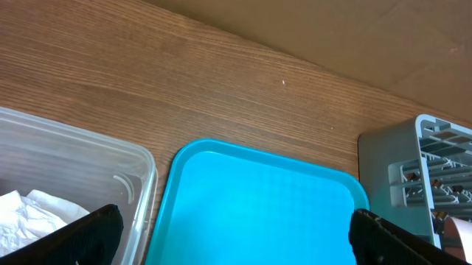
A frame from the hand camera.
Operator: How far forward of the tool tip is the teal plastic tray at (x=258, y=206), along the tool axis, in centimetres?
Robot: 18.3
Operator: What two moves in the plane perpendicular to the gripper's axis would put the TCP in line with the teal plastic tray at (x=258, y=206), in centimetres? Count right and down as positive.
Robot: 3.1, 16.5
